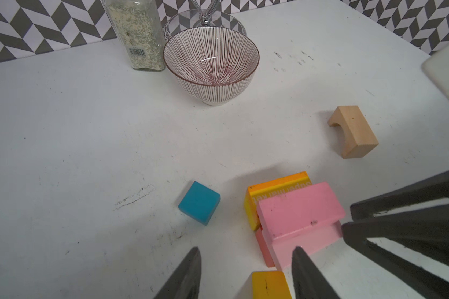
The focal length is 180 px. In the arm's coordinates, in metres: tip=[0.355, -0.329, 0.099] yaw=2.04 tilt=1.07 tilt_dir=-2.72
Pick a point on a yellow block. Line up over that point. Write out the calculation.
Yellow block: at (269, 281)
Where the gripper would land: (236, 269)
Error right in the picture ≈ 0.027 m
Error up in the picture ≈ -0.008 m
Picture right, in the arm's axes = (cos(yaw), sin(yaw)) = (cos(2.04), sin(2.04)) = (-0.452, 0.892)
Picture up, in the arm's axes = (-sin(yaw), cos(yaw)) = (-0.892, -0.452)
Move = error right · picture right + error up · picture up = 0.027 · (-0.452, 0.892) + (-0.008) · (-0.892, -0.452) = (-0.005, 0.028) m
Target = tip + move = (0.355, -0.329) + (-0.005, 0.028) = (0.350, -0.301) m
Length of the move = √((-0.005)² + 0.028²) = 0.028 m
Lined up to begin with (within 0.02 m)? 0.028 ≥ 0.02, so no
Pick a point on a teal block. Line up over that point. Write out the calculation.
Teal block: at (199, 203)
Where the gripper would land: (236, 269)
Error right in the picture ≈ -0.036 m
Error up in the picture ≈ 0.051 m
Picture right, in the arm's axes = (cos(yaw), sin(yaw)) = (cos(2.04), sin(2.04)) = (-0.452, 0.892)
Picture up, in the arm's axes = (-sin(yaw), cos(yaw)) = (-0.892, -0.452)
Move = error right · picture right + error up · picture up = -0.036 · (-0.452, 0.892) + 0.051 · (-0.892, -0.452) = (-0.029, -0.055) m
Target = tip + move = (0.355, -0.329) + (-0.029, -0.055) = (0.326, -0.384) m
Length of the move = √((-0.029)² + (-0.055)²) = 0.062 m
Lined up to begin with (within 0.02 m)? 0.062 ≥ 0.02, so no
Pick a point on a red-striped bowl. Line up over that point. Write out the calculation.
Red-striped bowl: at (211, 57)
Where the gripper would land: (236, 269)
Error right in the picture ≈ -0.040 m
Error up in the picture ≈ 0.252 m
Picture right, in the arm's axes = (cos(yaw), sin(yaw)) = (cos(2.04), sin(2.04)) = (-0.452, 0.892)
Picture up, in the arm's axes = (-sin(yaw), cos(yaw)) = (-0.892, -0.452)
Move = error right · picture right + error up · picture up = -0.040 · (-0.452, 0.892) + 0.252 · (-0.892, -0.452) = (-0.207, -0.150) m
Target = tip + move = (0.355, -0.329) + (-0.207, -0.150) = (0.148, -0.479) m
Length of the move = √((-0.207)² + (-0.150)²) = 0.256 m
Lined up to begin with (within 0.02 m)? 0.256 ≥ 0.02, so no
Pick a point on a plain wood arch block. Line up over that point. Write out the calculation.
Plain wood arch block: at (347, 117)
Where the gripper would land: (236, 269)
Error right in the picture ≈ 0.139 m
Error up in the picture ≈ 0.153 m
Picture right, in the arm's axes = (cos(yaw), sin(yaw)) = (cos(2.04), sin(2.04)) = (-0.452, 0.892)
Picture up, in the arm's axes = (-sin(yaw), cos(yaw)) = (-0.892, -0.452)
Move = error right · picture right + error up · picture up = 0.139 · (-0.452, 0.892) + 0.153 · (-0.892, -0.452) = (-0.199, 0.055) m
Target = tip + move = (0.355, -0.329) + (-0.199, 0.055) = (0.156, -0.274) m
Length of the move = √((-0.199)² + 0.055²) = 0.206 m
Lined up to begin with (within 0.02 m)? 0.206 ≥ 0.02, so no
